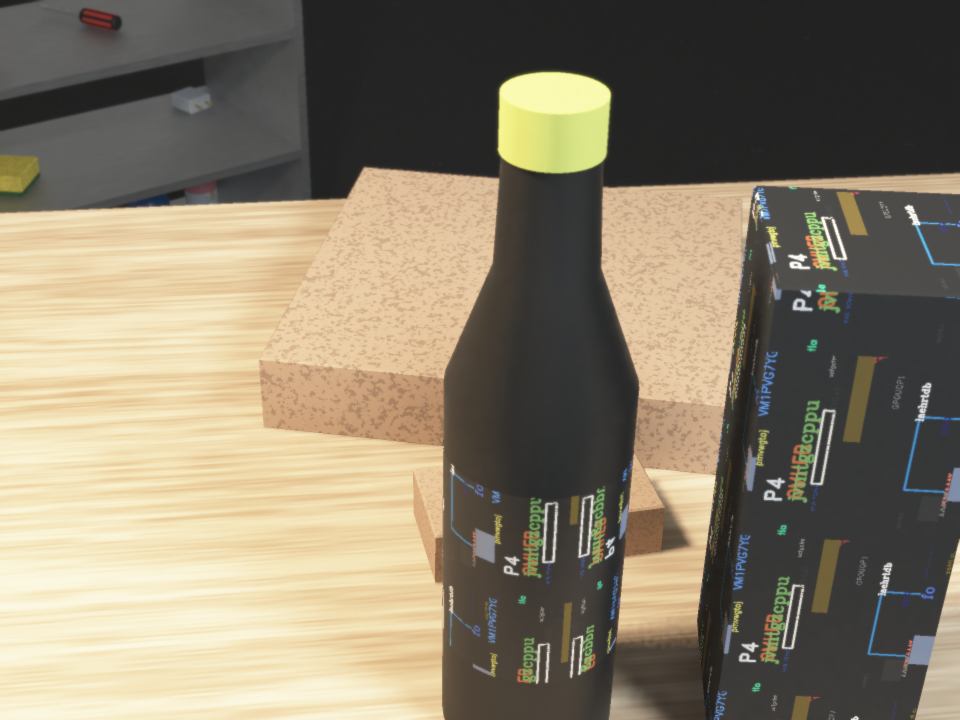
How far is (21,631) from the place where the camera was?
542 millimetres

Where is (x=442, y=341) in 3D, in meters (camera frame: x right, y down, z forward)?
(-0.017, -0.008, 0.653)

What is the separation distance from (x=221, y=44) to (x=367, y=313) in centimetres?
134.2

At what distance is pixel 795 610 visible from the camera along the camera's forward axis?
459 millimetres

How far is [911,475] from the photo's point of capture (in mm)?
428

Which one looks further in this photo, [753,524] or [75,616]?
[75,616]

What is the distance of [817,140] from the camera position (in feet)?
8.597

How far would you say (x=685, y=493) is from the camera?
622 millimetres

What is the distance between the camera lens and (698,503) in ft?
2.021

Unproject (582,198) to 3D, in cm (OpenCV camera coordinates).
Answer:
(2.8, -4.4, 39.6)

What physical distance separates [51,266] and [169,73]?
7.084ft

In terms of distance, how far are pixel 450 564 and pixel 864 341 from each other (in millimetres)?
150

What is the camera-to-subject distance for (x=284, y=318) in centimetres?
66.8

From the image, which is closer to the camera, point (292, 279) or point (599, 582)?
point (599, 582)

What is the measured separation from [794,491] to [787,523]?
12mm

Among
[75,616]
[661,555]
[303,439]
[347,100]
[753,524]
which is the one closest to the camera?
[753,524]

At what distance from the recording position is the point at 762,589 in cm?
45.5
